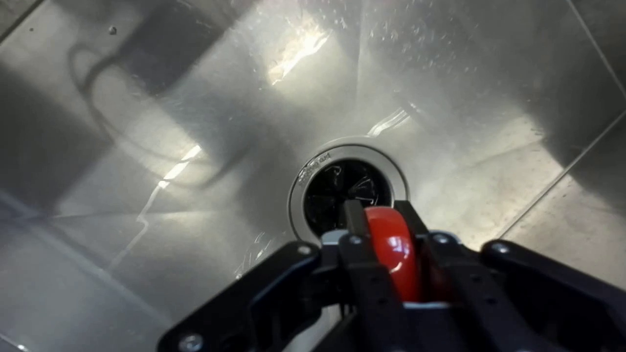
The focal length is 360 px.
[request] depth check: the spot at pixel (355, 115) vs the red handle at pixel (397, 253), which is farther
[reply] It would be the spot at pixel (355, 115).
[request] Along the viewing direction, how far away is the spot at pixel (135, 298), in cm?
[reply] It's roughly 31.9 centimetres from the lens.
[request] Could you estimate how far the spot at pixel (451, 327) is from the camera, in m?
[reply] 0.088 metres or so.
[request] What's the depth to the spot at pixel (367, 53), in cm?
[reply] I'd estimate 31.5 centimetres.
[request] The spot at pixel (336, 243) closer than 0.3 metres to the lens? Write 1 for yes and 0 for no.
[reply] 1
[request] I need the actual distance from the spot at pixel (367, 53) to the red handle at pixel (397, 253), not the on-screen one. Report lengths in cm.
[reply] Estimated: 23.0 centimetres.
